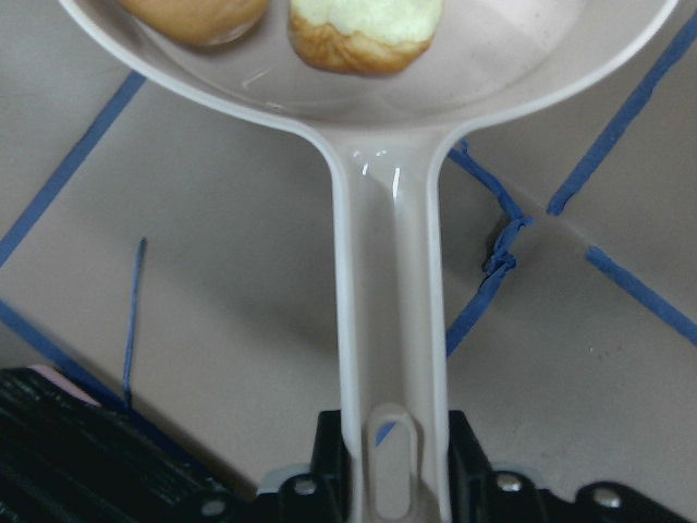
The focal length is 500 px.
From where the camera stands, is the point at (478,449) or the point at (306,221) closer? Reply in plain English.
The point at (478,449), it seems.
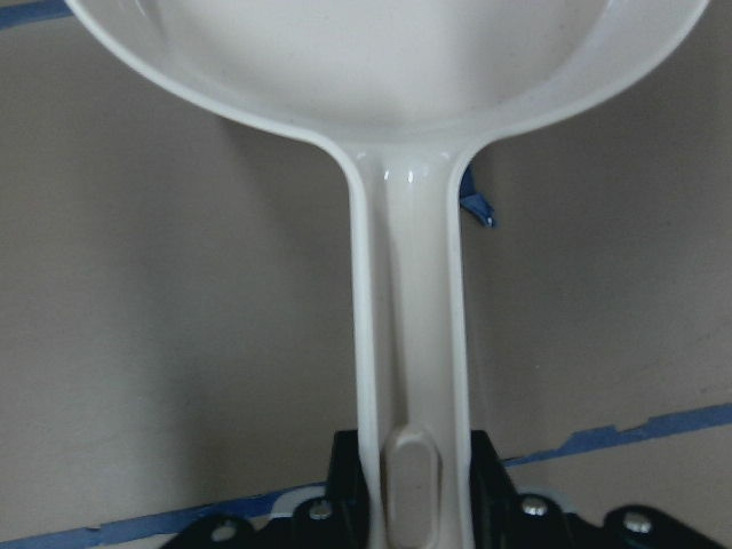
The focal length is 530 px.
From where the camera stands, is the point at (358,391) or the point at (235,148) closer? Reply in plain English.
The point at (358,391), it seems.
